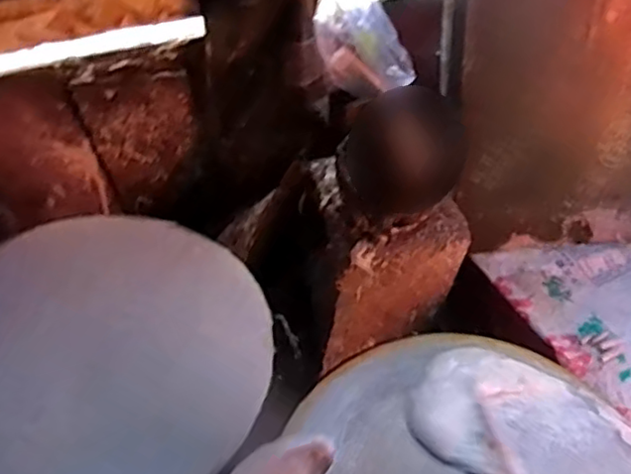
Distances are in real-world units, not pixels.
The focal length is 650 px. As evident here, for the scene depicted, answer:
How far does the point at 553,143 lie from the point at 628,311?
265 millimetres

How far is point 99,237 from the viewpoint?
0.79 meters

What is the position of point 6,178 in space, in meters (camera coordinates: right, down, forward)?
(-0.452, -0.086, 1.000)

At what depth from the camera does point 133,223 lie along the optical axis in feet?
2.67

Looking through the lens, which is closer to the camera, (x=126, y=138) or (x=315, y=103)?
(x=315, y=103)

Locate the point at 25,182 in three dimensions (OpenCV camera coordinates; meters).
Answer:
(-0.430, -0.082, 1.012)

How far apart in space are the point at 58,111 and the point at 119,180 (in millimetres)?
150

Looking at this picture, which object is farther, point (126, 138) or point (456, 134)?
point (126, 138)

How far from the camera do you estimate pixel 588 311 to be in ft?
2.95

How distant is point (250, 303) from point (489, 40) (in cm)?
45.0

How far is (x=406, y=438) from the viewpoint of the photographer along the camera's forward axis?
2.069ft

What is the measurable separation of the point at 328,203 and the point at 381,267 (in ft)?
0.37

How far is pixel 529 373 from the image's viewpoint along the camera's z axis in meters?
0.68

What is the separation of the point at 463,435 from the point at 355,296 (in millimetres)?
329

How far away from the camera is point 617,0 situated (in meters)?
0.80

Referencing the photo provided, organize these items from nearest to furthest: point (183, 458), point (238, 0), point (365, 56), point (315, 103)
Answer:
point (183, 458) → point (238, 0) → point (315, 103) → point (365, 56)

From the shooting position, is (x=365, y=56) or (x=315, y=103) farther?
(x=365, y=56)

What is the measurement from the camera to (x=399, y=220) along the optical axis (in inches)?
32.72

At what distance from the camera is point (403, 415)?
647mm

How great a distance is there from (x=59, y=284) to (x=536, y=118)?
62.7 centimetres

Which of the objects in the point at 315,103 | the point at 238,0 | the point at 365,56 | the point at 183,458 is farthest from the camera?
the point at 365,56

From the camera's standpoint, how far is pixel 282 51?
84.8cm

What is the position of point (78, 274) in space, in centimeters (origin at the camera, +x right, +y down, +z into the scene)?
(-25.7, 4.0, 74.1)
